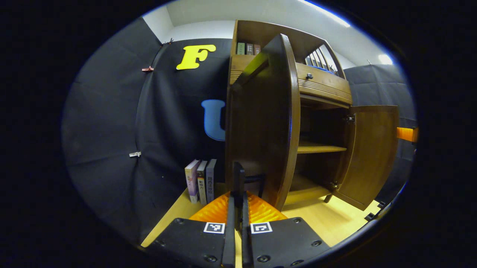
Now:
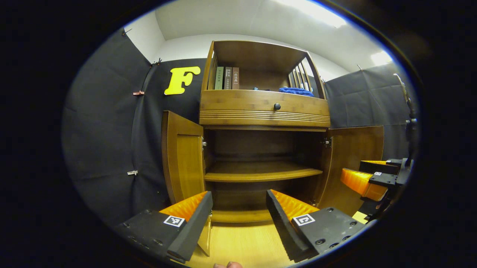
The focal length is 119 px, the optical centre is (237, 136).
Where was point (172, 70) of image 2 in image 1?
[185, 48]
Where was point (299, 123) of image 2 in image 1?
[328, 95]
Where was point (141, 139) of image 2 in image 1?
[148, 116]
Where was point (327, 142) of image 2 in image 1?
[350, 118]
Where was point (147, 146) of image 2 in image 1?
[153, 124]
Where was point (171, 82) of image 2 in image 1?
[185, 58]
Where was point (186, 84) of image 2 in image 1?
[201, 59]
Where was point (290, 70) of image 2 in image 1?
[307, 55]
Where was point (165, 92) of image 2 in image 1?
[178, 67]
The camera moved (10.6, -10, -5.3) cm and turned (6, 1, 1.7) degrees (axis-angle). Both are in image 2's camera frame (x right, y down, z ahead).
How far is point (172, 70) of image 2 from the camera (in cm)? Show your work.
In image 1: (185, 48)
Lens distortion: too large to triangulate
Depth ≈ 81.7 cm
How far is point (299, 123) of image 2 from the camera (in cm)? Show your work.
In image 1: (328, 95)
Lens distortion: too large to triangulate
Depth ≈ 43.1 cm
